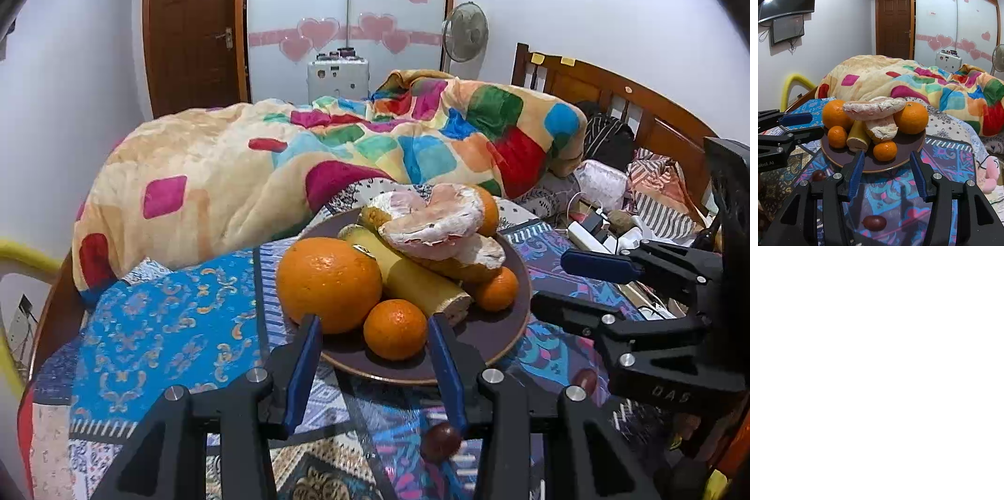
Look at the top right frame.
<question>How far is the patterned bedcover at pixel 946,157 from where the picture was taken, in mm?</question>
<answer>Roughly 170 millimetres.</answer>
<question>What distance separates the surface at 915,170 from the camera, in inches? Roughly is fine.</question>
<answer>Roughly 4 inches.</answer>
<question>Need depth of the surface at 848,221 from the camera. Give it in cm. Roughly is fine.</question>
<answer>Roughly 10 centimetres.</answer>
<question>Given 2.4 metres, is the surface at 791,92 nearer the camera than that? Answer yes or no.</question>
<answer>Yes.</answer>
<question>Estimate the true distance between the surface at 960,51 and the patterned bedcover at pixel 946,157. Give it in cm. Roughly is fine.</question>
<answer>Roughly 198 centimetres.</answer>
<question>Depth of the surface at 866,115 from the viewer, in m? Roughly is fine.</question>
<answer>Roughly 0.15 metres.</answer>
